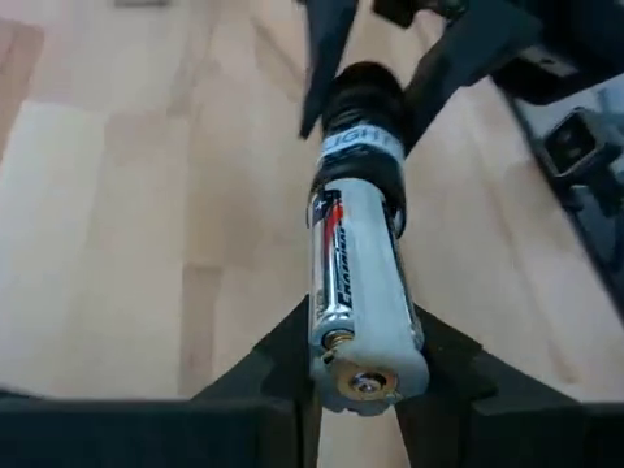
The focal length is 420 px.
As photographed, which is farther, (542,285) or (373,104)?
(542,285)

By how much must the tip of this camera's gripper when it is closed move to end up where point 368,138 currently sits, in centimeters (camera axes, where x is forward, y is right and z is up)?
(1.3, 0.5, 4.8)

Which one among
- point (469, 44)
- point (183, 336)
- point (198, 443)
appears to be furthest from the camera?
point (183, 336)

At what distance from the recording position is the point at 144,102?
266 millimetres

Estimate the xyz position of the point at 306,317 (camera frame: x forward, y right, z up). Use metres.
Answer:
(0.089, -0.001, -0.018)

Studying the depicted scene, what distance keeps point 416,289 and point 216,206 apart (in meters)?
0.126

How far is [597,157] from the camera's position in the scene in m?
0.312

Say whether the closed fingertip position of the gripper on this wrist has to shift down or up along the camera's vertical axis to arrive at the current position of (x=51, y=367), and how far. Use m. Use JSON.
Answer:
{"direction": "down", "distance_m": 0.034}

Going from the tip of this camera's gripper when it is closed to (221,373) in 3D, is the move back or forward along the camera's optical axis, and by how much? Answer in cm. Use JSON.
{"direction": "forward", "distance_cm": 8.0}

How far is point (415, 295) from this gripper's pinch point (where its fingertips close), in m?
0.145

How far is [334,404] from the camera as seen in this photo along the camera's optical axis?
7.2 centimetres

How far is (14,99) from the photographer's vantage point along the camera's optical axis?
0.780 ft

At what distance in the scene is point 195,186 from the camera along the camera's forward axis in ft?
0.794

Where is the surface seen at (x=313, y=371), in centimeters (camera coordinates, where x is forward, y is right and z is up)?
(6.8, 0.0, -2.2)

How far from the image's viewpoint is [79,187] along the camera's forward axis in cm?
21.9

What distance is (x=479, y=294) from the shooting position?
0.854 ft

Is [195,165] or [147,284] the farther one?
[195,165]

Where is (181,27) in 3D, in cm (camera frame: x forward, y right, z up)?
(31.9, -9.9, 15.6)

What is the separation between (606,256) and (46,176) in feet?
1.247

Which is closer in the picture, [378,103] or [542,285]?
[378,103]

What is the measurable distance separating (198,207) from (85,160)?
66 mm

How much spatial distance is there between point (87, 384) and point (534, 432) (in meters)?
0.177

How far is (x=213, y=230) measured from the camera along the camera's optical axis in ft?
0.750

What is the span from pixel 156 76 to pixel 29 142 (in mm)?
93

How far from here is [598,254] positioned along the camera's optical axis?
318 millimetres

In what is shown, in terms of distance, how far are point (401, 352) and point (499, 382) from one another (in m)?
0.015

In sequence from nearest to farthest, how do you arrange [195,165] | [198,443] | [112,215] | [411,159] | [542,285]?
[198,443]
[112,215]
[195,165]
[542,285]
[411,159]
